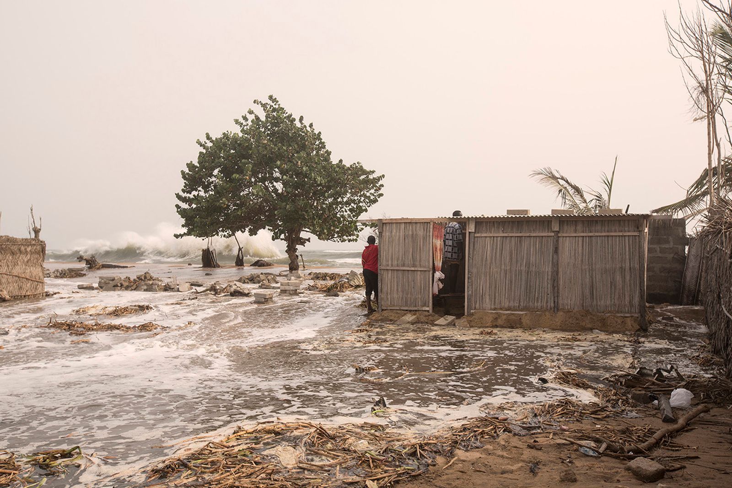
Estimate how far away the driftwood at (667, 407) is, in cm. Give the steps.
Edges: (660, 395), (670, 422)
Real size ≈ 29.5 cm
Size in pixels = √((670 - 660)² + (422 - 395)²) = 29 px
Focal length ≈ 550 px
Distance from the camera = focal length · real size / size in pixels = 550 · 29.5 / 29 = 559.5 cm
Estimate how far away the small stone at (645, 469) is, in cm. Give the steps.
Edges: (627, 464), (664, 476)
Real size ≈ 28.2 cm
Size in pixels = √((664 - 627)² + (476 - 464)²) = 39 px
Distance from the camera = focal length · real size / size in pixels = 550 · 28.2 / 39 = 397.7 cm
